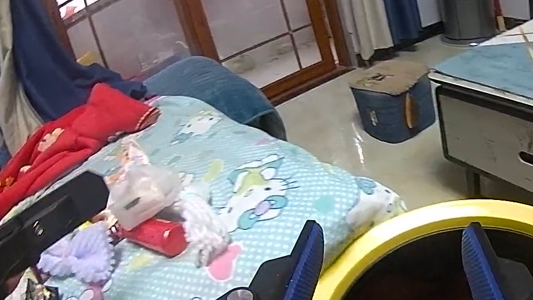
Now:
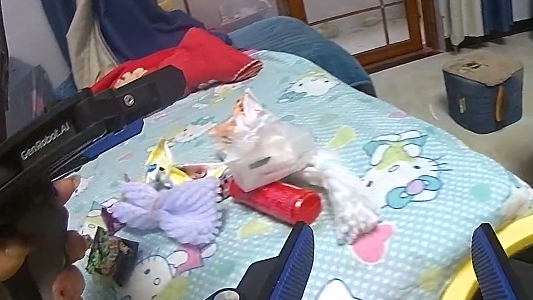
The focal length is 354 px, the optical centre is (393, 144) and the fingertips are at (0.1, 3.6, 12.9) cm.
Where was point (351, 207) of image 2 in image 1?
[198, 232]
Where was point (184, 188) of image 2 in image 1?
[83, 234]
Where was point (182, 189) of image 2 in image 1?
[82, 236]
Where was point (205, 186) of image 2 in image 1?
[97, 230]
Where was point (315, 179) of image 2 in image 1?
[181, 211]
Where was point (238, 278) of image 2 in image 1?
out of view
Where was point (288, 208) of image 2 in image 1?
[159, 240]
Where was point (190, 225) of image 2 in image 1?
[90, 265]
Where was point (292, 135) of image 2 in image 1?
[157, 175]
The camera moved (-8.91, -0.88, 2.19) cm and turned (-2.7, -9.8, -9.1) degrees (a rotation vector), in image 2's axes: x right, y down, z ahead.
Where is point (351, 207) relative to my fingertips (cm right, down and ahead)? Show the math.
Match in image 1: (198, 232)
Lens distortion: too large to triangulate
Depth ~ 24.7 cm
Right of the camera = (x - centre x) * depth / focal length = (351 - 393) * 24.7 / 354 = -2.9 cm
Down from the camera = (y - centre y) * depth / focal length = (207 - 144) * 24.7 / 354 = 4.4 cm
Offset = (right, down, depth) - fingertips = (-2.9, 4.4, 24.7) - (0.1, 3.6, 12.9) = (-3.0, 0.8, 11.8) cm
Between the fingers? no
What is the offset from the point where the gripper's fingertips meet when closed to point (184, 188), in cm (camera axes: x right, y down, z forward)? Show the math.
Match in image 1: (83, 234)
Lens distortion: too large to triangulate
Depth ~ 27.8 cm
Right of the camera ~ -18.9 cm
Down from the camera ~ 4.0 cm
Offset = (right, down, depth) - fingertips = (-18.9, 4.0, 27.8) - (0.1, 3.6, 12.9) = (-19.0, 0.4, 14.9) cm
Between the fingers? no
